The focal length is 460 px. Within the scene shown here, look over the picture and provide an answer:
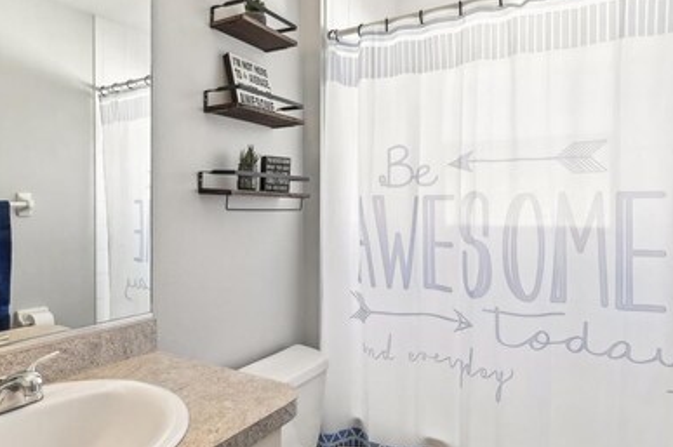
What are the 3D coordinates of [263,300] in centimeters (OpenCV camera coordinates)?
(-29, 30, 179)

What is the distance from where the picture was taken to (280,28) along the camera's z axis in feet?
6.00

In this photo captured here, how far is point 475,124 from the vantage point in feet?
5.28

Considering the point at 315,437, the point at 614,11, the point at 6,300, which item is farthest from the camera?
the point at 315,437

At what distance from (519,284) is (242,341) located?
3.26ft

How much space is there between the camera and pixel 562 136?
1.48m

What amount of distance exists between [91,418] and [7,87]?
751 millimetres

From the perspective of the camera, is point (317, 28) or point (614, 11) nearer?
point (614, 11)

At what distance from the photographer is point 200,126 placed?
1.50 m

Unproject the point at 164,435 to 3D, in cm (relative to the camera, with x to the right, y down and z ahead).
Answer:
(-30, 36, 79)

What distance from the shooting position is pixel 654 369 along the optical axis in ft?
4.55

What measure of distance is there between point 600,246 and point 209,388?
122 centimetres

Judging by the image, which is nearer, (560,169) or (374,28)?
(560,169)

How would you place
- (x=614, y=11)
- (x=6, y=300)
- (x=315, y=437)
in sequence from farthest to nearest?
(x=315, y=437) > (x=614, y=11) > (x=6, y=300)

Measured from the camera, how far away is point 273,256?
1.85m

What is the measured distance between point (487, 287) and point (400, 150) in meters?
0.60

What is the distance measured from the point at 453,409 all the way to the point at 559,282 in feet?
1.99

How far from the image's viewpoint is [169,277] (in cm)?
141

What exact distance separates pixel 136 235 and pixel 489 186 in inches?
45.4

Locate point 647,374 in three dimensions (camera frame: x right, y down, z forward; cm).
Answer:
(93, 45, 140)

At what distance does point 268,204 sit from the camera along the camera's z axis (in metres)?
1.80

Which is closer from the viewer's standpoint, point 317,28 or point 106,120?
point 106,120

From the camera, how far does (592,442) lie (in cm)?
149
